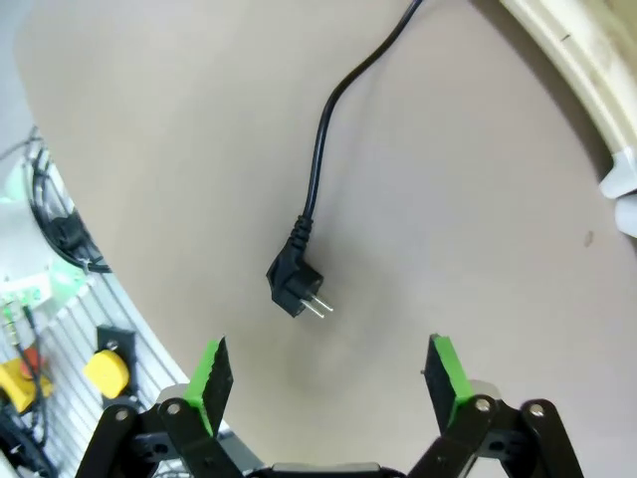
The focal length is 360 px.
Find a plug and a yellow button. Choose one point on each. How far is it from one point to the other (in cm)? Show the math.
Plug: pixel (295, 283), depth ≈ 24.3 cm
Yellow button: pixel (106, 370), depth ≈ 39.9 cm
Offset across the image ≈ 29.7 cm
Depth offset = 39.9 − 24.3 = 15.6 cm
Distance = √(offset across the image² + depth offset²) = √(29.7² + 15.6²) = 33.5 cm
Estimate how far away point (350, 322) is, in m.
0.273
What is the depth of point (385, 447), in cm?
27.7
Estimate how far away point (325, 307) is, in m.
0.271
